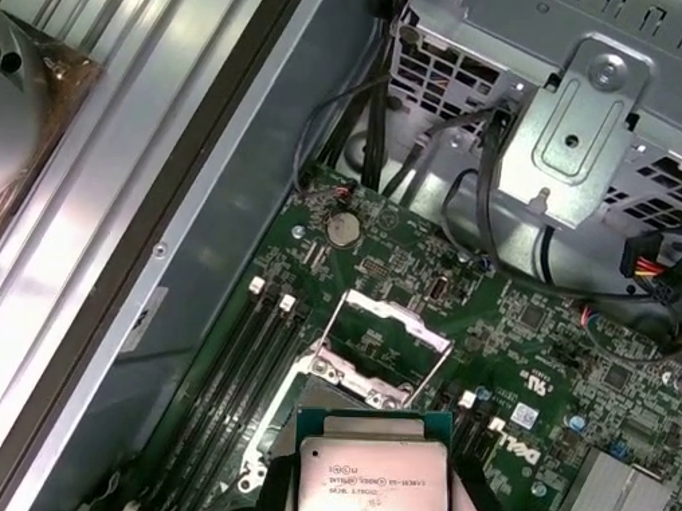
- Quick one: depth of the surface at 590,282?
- 33.2 centimeters
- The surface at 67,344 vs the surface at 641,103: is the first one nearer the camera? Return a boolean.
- True
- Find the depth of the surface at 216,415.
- 31.2 centimeters
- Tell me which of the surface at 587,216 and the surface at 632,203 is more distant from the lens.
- The surface at 632,203
